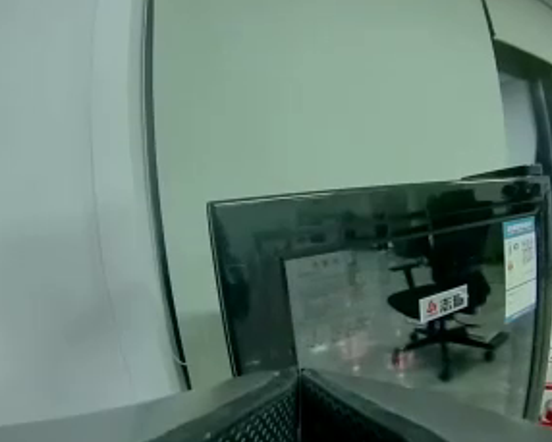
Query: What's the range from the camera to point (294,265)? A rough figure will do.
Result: Point (294,265) sits about 8 inches away.
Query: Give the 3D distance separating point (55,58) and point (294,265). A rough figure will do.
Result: Around 36 inches.
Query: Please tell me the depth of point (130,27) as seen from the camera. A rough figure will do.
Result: Somewhere near 27 inches.
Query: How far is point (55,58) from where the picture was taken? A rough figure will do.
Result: About 26 inches from the camera.
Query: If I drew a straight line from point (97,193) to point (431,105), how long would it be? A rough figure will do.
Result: About 52 inches apart.
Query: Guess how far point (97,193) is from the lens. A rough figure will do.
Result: Maybe 27 inches.
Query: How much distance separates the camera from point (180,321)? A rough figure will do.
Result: It's 34 inches away.
